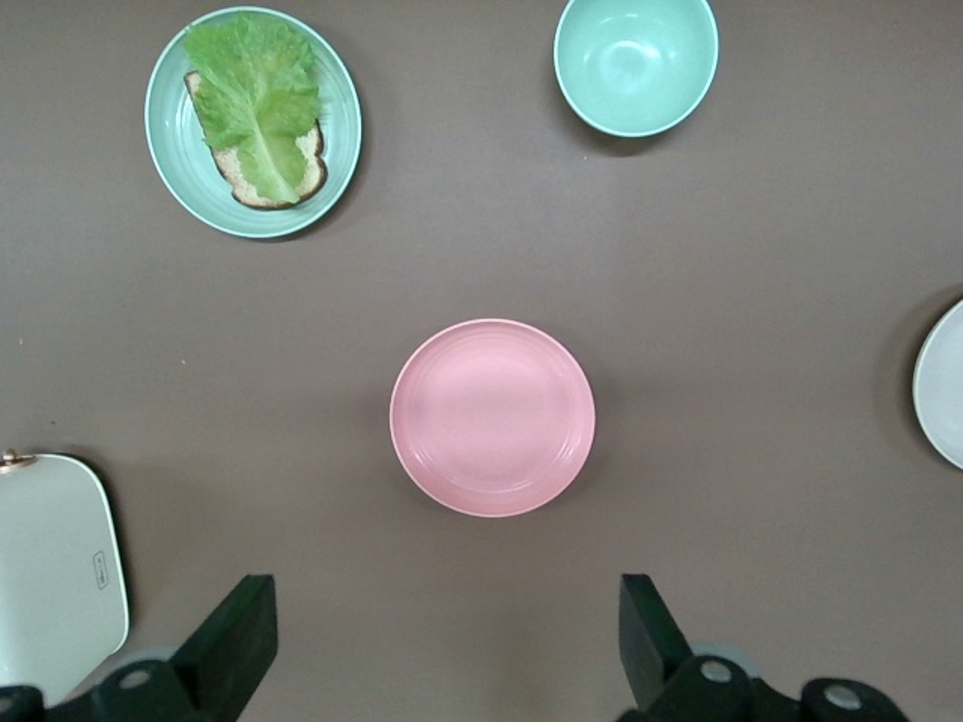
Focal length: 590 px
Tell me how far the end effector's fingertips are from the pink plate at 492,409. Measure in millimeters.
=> 422
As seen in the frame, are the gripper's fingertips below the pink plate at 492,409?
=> yes
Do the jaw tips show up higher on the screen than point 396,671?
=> yes
